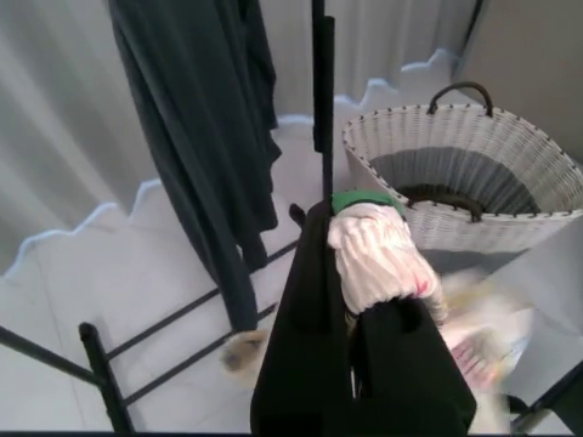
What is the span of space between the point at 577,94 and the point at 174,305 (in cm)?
149.0

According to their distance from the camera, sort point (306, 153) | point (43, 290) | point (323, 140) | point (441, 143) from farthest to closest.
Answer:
point (306, 153)
point (43, 290)
point (441, 143)
point (323, 140)

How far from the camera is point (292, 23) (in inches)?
50.18

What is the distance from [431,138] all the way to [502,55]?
0.762m

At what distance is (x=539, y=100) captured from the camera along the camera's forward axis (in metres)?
1.423

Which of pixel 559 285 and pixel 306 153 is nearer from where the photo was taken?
pixel 559 285

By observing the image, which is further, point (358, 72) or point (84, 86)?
point (358, 72)

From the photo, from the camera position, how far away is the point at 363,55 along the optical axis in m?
1.550

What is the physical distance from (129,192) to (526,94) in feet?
4.894

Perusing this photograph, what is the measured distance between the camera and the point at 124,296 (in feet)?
3.926

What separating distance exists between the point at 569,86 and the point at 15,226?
1891mm

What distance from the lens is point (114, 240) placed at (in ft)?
4.328

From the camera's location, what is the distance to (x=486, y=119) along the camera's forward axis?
2.993ft

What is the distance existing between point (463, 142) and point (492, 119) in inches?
3.96

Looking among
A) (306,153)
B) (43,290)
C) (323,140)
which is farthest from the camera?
(306,153)

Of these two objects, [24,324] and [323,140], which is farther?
[24,324]

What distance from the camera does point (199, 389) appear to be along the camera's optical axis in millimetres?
1024

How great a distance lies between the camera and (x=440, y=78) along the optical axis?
1.741 m

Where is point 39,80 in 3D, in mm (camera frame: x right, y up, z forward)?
(-629, 345, 1001)

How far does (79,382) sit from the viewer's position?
105.7 centimetres

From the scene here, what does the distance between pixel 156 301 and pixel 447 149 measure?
929mm

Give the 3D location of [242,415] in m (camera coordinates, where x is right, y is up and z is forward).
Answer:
(-0.120, -0.488, 0.972)

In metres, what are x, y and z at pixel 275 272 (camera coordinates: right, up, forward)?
(-0.048, -0.166, 1.207)
